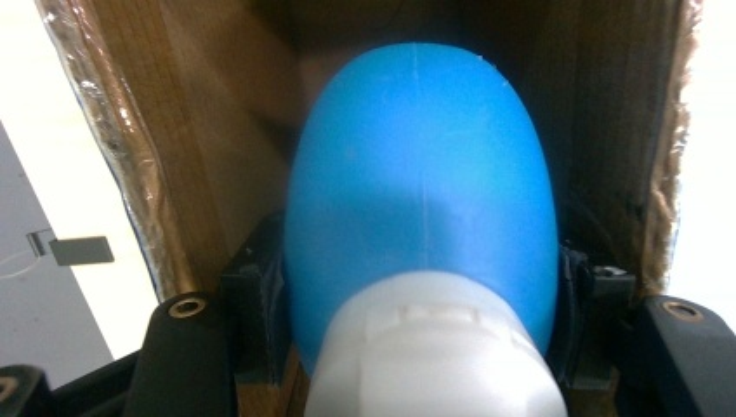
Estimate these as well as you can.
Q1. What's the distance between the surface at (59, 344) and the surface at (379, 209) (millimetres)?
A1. About 1433 millimetres.

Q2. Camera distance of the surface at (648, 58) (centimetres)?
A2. Maybe 6.4 centimetres.

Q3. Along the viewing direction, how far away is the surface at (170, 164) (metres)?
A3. It's about 0.079 metres away.

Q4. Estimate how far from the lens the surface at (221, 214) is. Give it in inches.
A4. About 3.2 inches.

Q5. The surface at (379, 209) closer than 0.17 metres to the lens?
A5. yep

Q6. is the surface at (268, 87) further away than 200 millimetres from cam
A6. nope

